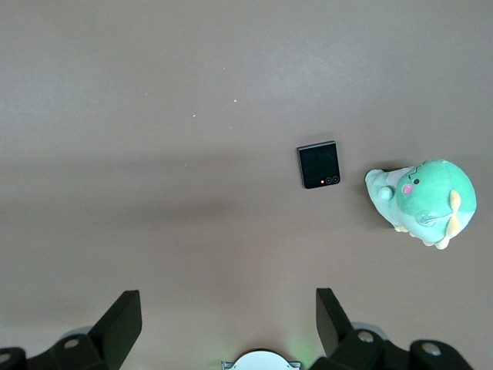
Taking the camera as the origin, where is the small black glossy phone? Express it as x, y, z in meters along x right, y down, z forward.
(0.137, -0.043, 0.575)
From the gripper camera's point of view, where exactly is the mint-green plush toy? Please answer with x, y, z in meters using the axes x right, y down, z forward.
(0.253, 0.019, 0.418)
